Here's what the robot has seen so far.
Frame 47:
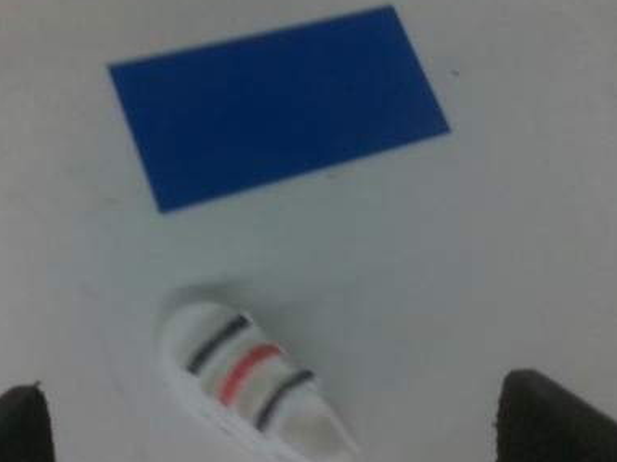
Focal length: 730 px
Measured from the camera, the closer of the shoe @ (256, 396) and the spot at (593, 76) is the shoe @ (256, 396).
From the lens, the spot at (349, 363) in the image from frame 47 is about 41 centimetres away.
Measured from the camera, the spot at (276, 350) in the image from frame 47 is 36 centimetres away.
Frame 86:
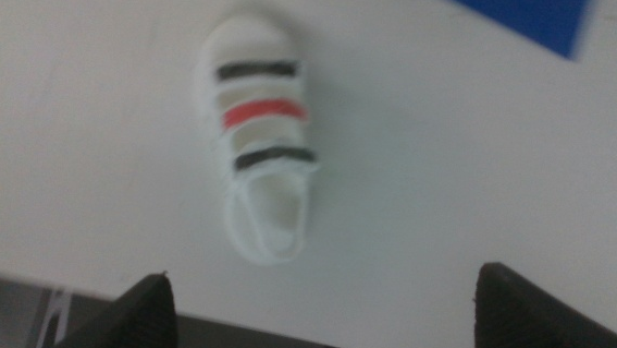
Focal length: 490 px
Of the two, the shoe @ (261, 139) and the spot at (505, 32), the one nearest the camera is the shoe @ (261, 139).
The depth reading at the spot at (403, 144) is 29 centimetres.
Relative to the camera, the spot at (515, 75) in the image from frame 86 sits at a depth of 31 centimetres.
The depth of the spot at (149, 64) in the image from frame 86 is 25 centimetres.
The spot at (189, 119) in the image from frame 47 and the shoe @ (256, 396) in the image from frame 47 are 18 centimetres apart.
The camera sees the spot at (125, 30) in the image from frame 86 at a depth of 25 centimetres.
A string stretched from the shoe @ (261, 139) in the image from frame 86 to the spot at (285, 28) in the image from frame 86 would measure 7 centimetres.
